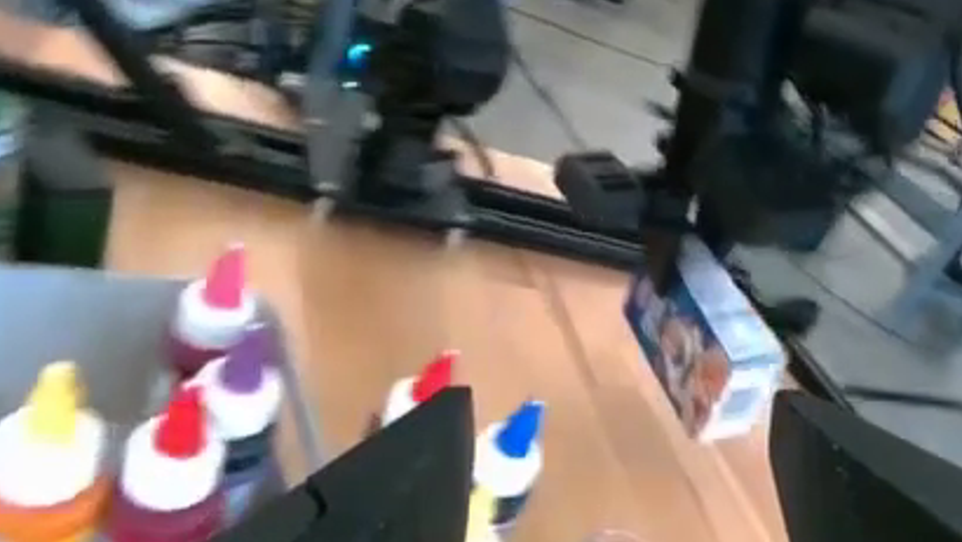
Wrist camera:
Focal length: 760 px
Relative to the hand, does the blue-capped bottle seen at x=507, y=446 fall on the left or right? Left, that's it.
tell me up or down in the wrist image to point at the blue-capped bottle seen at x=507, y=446 In the picture, down.
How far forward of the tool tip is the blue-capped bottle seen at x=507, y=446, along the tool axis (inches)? 6.5 inches or so.
